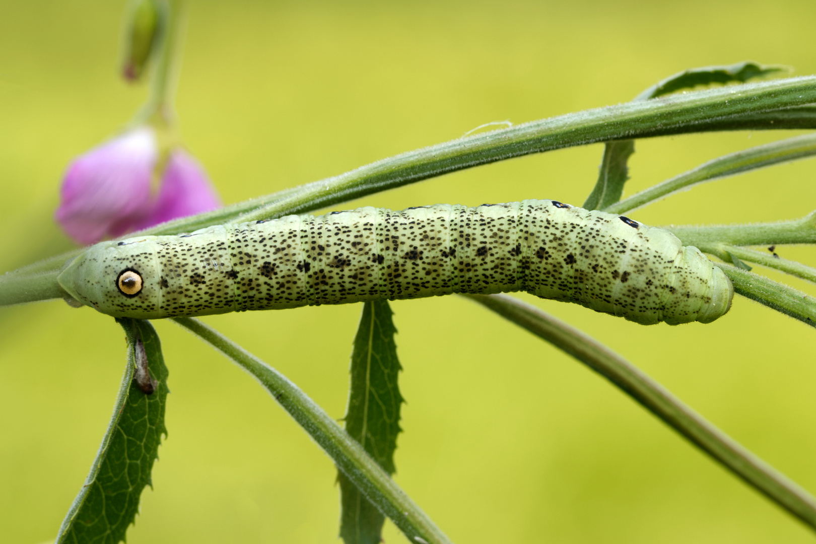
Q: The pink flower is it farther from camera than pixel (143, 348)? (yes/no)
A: Yes.
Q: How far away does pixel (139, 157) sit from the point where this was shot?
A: Maybe 0.11m.
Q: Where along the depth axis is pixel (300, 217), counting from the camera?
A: About 0.08m.
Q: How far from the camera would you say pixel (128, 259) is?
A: Its depth is about 0.08m.
